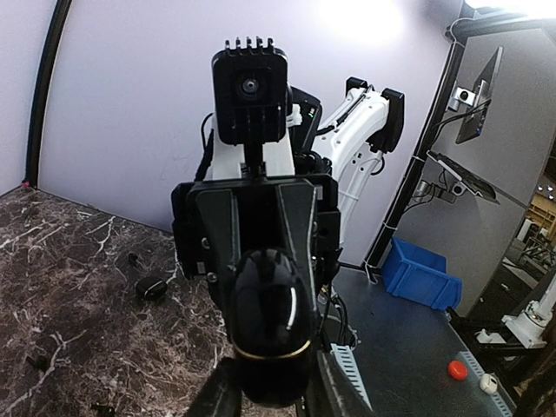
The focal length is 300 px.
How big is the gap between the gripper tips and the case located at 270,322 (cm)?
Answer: 3.5
